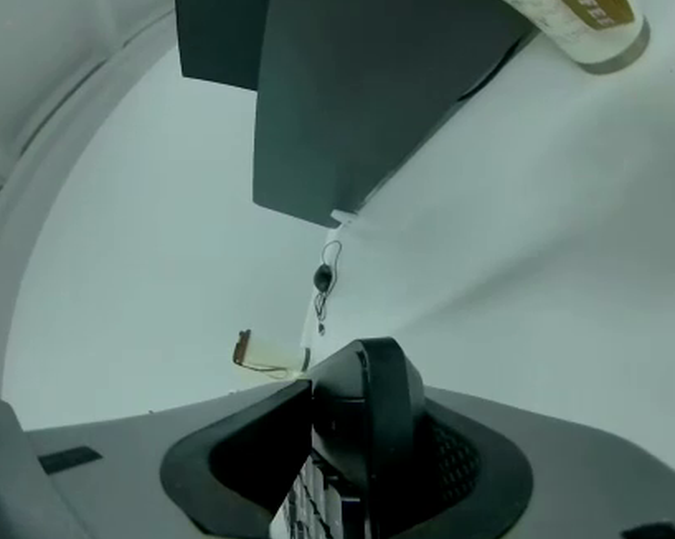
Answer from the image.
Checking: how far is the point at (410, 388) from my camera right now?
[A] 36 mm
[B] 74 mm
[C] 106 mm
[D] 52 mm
B
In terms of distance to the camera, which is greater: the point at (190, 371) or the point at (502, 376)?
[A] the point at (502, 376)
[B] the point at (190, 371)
B
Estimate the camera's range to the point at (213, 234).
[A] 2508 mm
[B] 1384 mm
B
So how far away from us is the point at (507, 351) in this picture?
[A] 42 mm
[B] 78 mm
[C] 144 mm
C
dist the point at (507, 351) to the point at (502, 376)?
17 mm.
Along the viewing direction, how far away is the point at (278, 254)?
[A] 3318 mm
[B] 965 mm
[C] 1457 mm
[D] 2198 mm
C
